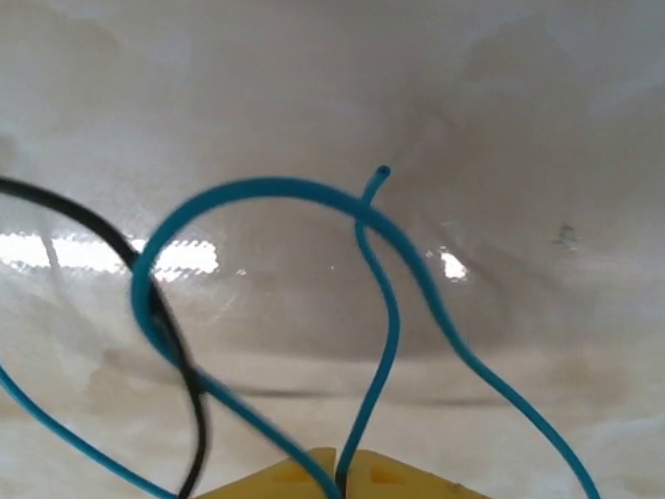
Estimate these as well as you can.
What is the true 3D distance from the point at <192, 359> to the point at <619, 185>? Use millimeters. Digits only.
88

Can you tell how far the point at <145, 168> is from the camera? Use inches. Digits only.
3.5

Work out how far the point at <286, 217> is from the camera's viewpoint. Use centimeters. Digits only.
9.4

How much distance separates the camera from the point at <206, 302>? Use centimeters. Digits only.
10.2

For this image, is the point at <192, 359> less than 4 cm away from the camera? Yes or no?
No.

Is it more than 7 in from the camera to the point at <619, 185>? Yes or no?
No.

